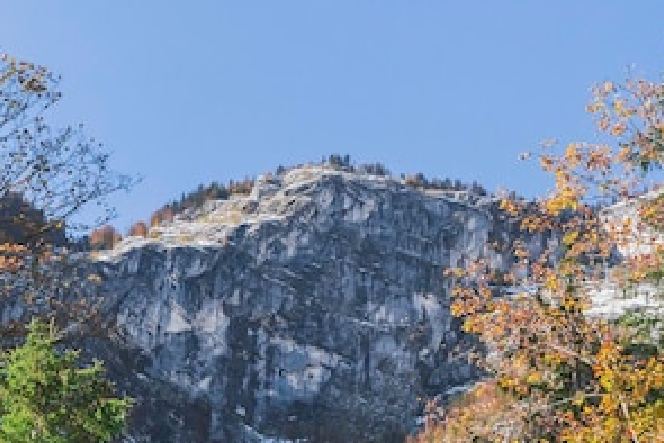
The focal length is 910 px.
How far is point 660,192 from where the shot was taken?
12608mm

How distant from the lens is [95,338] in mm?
13175

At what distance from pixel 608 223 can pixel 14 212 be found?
326 inches

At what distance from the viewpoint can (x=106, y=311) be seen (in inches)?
548

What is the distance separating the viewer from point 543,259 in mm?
12625

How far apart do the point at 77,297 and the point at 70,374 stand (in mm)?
1410

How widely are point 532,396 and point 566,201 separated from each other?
3392mm

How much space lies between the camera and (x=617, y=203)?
12919mm

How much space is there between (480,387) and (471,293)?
1431mm

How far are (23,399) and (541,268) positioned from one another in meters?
7.23

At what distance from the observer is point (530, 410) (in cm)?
1225

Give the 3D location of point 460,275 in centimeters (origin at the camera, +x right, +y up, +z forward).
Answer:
(184, -80, 1331)

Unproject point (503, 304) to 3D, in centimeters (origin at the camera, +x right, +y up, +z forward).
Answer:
(229, -113, 1239)

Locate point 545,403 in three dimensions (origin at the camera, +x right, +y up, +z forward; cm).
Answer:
(280, -241, 1207)

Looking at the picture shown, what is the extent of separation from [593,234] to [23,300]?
7.79 meters

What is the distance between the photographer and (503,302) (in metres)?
12.4

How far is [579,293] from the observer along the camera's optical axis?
41.6 feet

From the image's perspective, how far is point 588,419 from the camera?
451 inches
